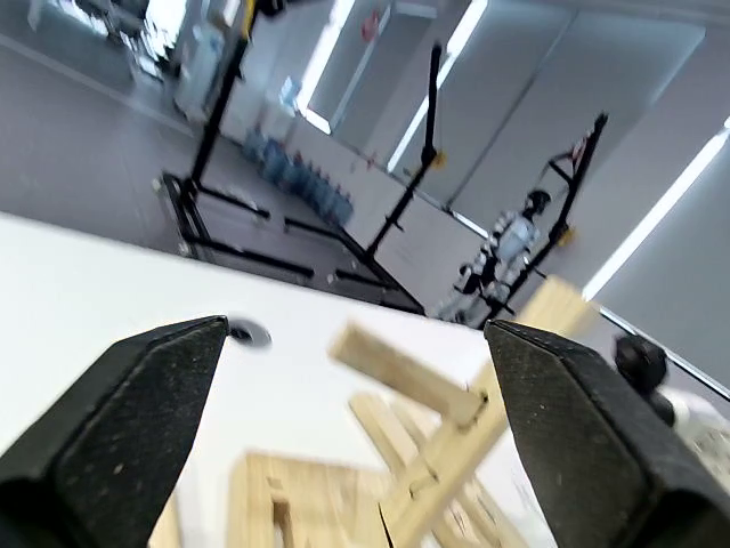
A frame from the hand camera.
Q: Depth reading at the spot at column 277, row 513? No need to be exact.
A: 22 centimeters
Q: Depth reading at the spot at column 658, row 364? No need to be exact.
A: 28 centimeters
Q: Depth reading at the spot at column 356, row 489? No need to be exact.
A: 26 centimeters
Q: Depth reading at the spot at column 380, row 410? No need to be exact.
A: 37 centimeters
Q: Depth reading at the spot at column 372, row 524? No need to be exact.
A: 25 centimeters
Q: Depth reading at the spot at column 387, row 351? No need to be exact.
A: 19 centimeters
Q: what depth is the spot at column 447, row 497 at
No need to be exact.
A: 24 centimeters
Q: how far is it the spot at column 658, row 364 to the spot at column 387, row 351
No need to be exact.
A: 25 centimeters
